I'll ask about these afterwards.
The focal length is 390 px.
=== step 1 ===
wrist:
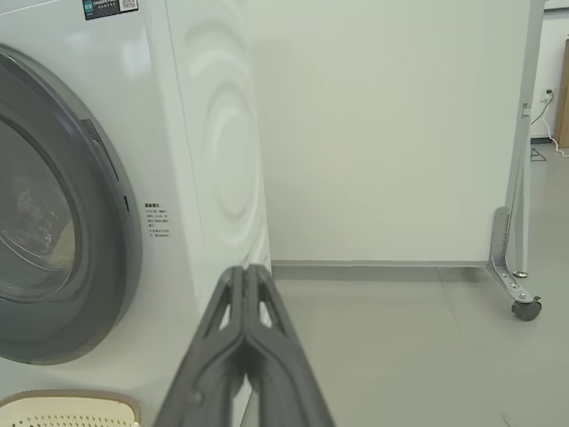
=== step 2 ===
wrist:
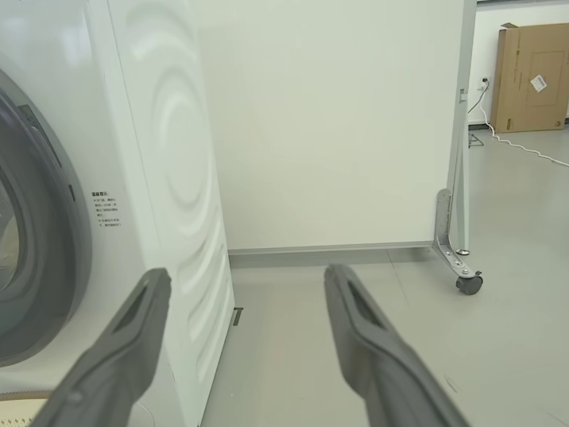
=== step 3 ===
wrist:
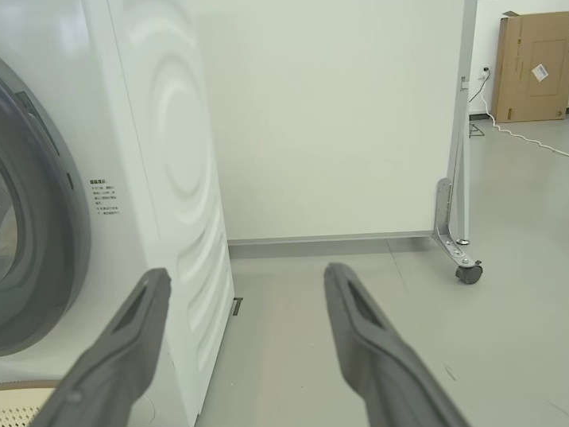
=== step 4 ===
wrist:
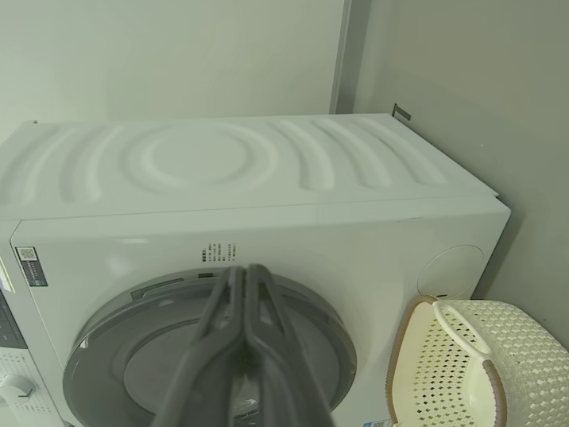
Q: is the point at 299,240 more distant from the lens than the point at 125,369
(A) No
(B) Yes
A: (A) No
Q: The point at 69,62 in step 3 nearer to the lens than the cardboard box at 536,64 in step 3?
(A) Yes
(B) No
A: (A) Yes
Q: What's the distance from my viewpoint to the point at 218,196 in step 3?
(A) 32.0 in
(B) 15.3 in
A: (A) 32.0 in
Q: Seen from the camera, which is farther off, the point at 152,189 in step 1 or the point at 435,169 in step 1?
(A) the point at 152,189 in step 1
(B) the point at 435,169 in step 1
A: (B) the point at 435,169 in step 1
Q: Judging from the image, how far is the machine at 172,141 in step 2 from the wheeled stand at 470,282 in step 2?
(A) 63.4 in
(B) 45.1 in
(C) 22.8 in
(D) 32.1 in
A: (D) 32.1 in
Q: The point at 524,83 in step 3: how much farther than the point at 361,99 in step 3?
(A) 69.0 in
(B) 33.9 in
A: (A) 69.0 in
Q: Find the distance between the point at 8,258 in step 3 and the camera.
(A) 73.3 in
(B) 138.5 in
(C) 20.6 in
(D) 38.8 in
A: (C) 20.6 in
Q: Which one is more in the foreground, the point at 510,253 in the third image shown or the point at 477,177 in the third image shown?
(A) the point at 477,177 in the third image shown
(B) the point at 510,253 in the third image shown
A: (B) the point at 510,253 in the third image shown
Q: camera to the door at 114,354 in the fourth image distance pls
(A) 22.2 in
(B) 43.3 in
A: (A) 22.2 in
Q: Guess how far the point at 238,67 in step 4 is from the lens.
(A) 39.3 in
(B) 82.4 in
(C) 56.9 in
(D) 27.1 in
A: (A) 39.3 in
